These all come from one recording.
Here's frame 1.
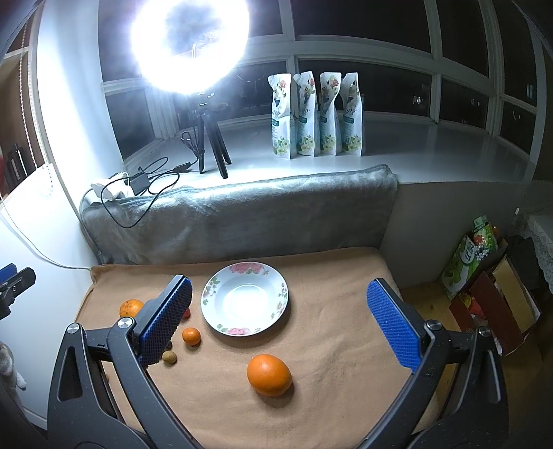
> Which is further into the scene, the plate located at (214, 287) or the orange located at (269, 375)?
The plate
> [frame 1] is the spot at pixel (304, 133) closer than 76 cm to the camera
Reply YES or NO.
YES
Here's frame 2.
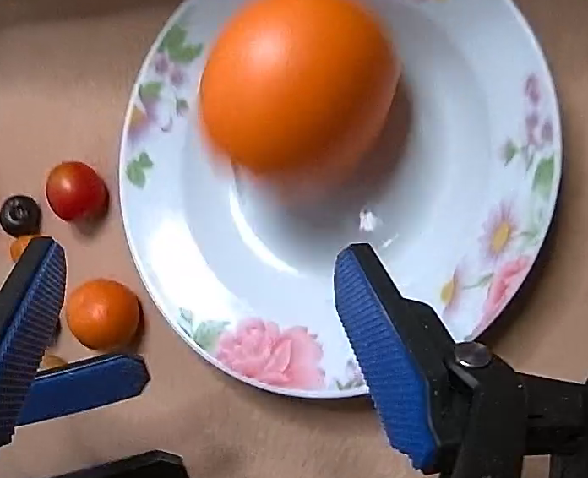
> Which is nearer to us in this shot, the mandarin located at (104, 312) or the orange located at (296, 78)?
The orange
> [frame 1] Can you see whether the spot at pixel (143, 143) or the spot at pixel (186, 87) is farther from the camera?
The spot at pixel (143, 143)
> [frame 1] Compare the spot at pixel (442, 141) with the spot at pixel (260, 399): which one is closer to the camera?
The spot at pixel (260, 399)
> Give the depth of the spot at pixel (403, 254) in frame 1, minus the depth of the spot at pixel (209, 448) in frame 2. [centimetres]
28.4 cm
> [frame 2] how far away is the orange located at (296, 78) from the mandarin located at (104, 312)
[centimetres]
14.8 cm
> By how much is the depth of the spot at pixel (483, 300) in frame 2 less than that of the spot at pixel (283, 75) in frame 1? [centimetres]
24.2 cm
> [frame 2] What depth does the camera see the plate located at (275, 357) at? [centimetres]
18.9 cm
